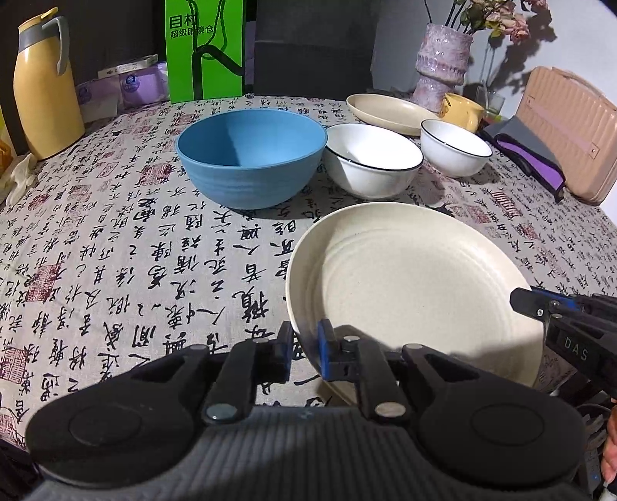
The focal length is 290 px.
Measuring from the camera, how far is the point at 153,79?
51.8cm

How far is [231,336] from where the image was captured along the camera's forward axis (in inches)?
7.79

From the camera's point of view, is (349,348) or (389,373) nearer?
(389,373)

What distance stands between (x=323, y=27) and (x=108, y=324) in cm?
64.2

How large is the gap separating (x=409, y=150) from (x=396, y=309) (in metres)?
0.208

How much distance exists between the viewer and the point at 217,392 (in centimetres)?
6.6

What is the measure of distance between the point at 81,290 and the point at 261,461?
0.847 feet

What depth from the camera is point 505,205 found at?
0.356 meters

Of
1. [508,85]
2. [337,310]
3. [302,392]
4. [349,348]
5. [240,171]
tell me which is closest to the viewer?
[349,348]

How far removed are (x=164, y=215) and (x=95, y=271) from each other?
0.097 meters

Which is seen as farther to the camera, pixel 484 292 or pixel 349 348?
pixel 484 292

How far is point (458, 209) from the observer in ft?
1.062

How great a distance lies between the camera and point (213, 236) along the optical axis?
0.265m

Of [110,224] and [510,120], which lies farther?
[510,120]

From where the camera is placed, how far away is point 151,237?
258mm

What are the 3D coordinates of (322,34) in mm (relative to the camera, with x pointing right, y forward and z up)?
(33, 483, 476)

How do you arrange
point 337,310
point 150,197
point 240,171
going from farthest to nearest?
point 150,197 > point 240,171 > point 337,310

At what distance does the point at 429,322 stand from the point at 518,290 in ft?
0.272

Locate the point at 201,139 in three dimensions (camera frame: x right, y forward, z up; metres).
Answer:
(-0.119, 0.293, 0.133)

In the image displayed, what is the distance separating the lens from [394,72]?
4.804 feet

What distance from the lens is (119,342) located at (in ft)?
0.591

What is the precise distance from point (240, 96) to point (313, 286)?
564 millimetres

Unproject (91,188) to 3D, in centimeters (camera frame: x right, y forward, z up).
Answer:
(-30.3, 31.4, 9.7)
